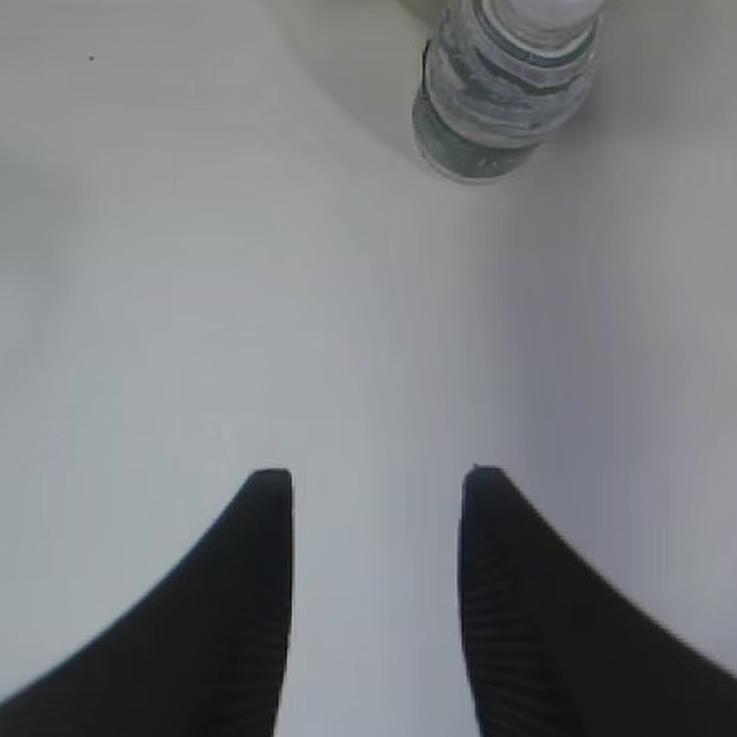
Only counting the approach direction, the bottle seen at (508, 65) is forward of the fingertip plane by 171 millimetres.
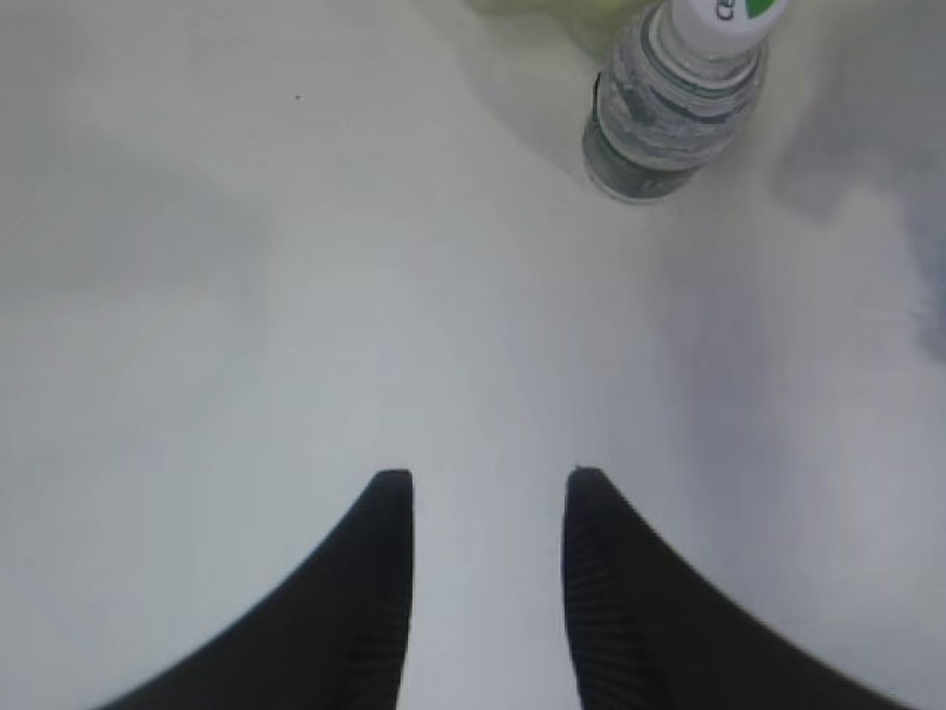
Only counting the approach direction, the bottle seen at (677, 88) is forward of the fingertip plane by 165 millimetres.
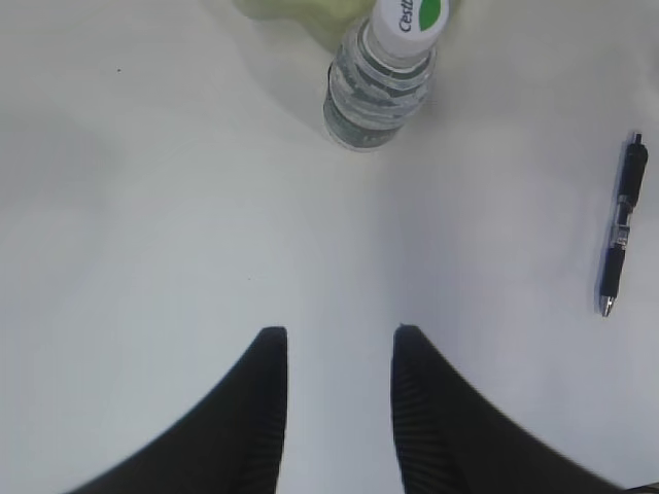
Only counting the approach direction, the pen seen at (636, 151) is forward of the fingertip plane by 303 millimetres.
